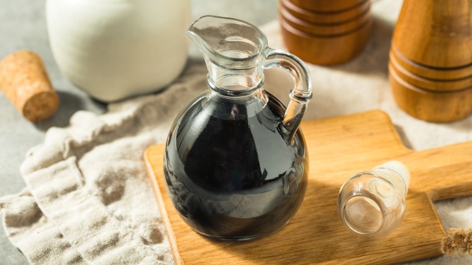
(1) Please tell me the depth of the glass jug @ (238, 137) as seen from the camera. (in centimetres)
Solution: Approximately 52.0 centimetres.
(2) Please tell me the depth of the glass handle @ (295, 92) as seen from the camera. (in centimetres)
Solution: Approximately 51.7 centimetres.
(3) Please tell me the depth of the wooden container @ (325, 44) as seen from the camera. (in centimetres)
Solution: Approximately 73.4 centimetres.
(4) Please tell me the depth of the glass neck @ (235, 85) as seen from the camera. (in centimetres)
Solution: Approximately 52.1 centimetres.
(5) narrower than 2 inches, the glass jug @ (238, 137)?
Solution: no
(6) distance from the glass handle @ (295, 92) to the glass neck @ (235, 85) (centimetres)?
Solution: About 3.4 centimetres, straight-line.
